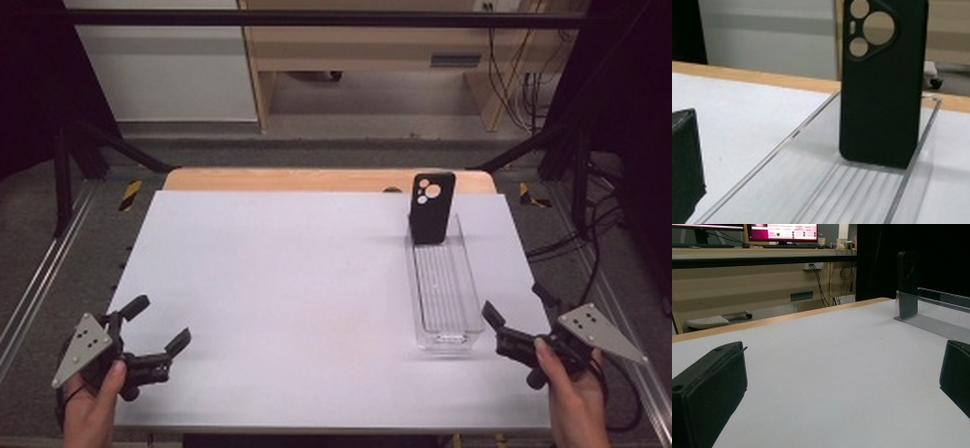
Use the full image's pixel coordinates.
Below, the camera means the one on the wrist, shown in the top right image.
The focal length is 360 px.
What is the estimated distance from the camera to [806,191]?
1.033 ft

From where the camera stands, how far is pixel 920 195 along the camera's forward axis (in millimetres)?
291

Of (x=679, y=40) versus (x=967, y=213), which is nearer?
(x=967, y=213)

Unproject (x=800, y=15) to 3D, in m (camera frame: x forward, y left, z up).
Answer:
(1.657, 0.093, 0.446)

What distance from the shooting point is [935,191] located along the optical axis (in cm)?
31.6

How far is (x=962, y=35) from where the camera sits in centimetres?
140.3

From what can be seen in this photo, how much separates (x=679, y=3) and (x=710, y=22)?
29.9 centimetres

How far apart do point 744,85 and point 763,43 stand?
128.3cm

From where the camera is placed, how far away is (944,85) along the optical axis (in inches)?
80.97

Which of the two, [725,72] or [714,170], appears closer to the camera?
[714,170]

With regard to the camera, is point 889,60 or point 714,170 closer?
point 889,60

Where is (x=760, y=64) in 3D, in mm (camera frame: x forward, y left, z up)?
(1878, 310, 251)

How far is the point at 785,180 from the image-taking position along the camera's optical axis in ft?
0.911

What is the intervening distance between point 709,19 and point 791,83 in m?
1.456

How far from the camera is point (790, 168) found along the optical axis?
282mm

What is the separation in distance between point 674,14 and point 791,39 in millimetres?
540

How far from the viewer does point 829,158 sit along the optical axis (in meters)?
0.353
